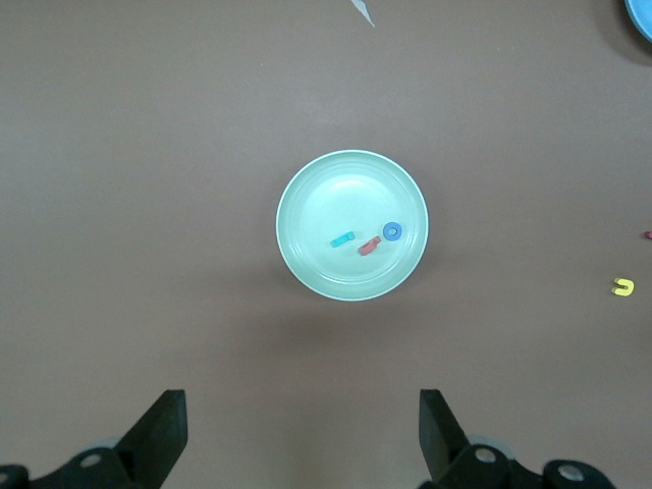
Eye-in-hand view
### Give your best guess for how wide the green plate at column 351, row 191 is. Use inches. Number only.
7.7

### Range to the green plate at column 351, row 191, in inches? Number only.
20.7

